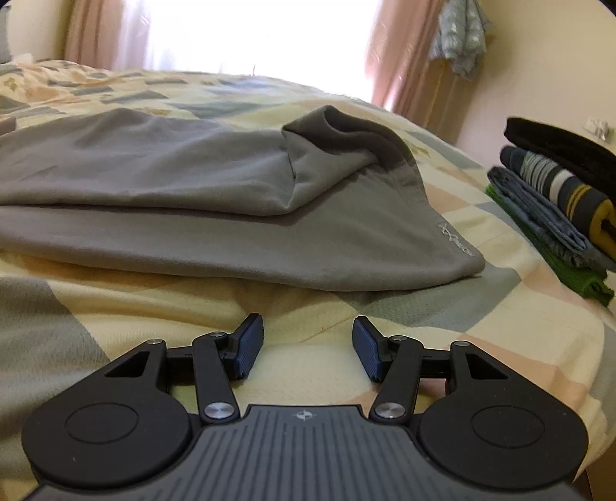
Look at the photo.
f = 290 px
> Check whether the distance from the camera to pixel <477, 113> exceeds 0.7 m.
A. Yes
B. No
A.
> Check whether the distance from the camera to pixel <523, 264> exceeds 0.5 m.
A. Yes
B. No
B.
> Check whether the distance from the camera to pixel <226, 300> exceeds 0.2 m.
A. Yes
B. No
B.
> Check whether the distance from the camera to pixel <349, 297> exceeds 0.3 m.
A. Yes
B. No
B.
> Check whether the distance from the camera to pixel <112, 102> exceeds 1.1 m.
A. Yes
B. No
B.
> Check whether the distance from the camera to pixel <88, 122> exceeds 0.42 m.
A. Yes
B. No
B.
